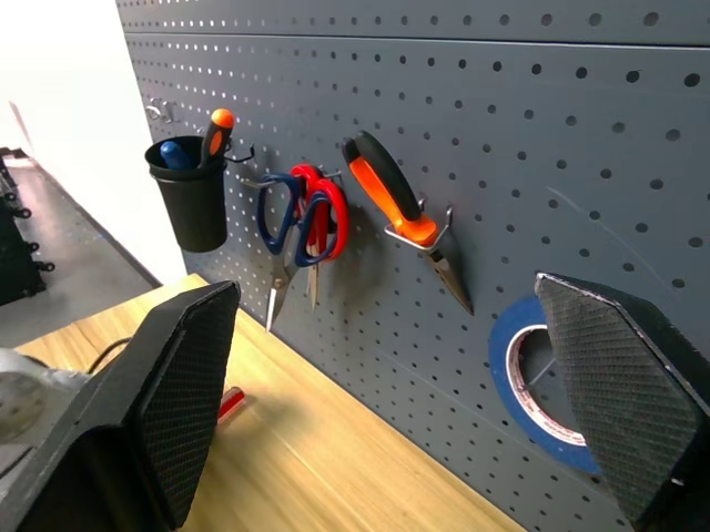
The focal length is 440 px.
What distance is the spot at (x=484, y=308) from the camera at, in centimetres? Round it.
32 centimetres.
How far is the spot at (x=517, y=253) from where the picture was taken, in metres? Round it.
0.28 metres.
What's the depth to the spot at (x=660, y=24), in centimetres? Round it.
19 centimetres.
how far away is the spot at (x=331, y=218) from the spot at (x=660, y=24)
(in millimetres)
274 millimetres.
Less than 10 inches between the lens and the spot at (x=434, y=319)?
Nope.
